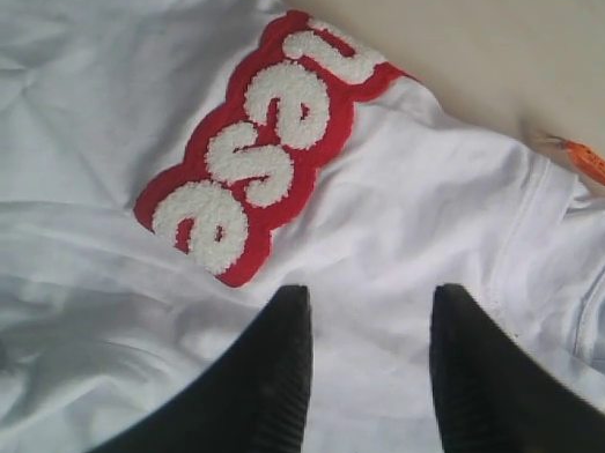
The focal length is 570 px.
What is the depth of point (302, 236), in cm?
27.2
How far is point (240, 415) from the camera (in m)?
0.071
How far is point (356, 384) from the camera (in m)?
0.277
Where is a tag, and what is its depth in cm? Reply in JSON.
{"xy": [602, 173], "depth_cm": 31.3}
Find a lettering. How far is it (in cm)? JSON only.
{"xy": [262, 140], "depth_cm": 27.7}
